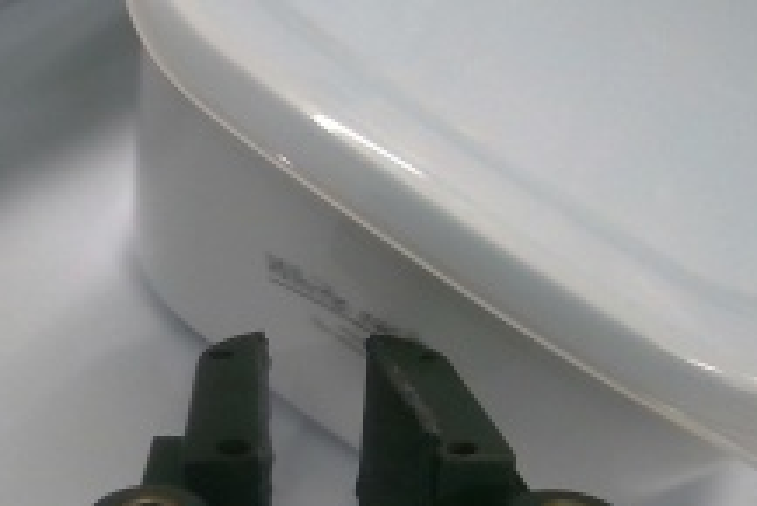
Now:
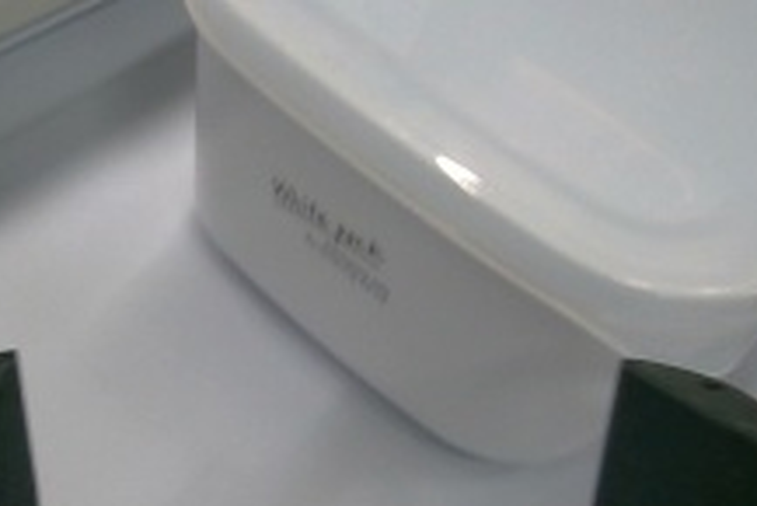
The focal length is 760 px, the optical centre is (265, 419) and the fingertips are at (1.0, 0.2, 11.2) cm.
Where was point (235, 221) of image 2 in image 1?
[196, 283]
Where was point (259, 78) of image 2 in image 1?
[229, 127]
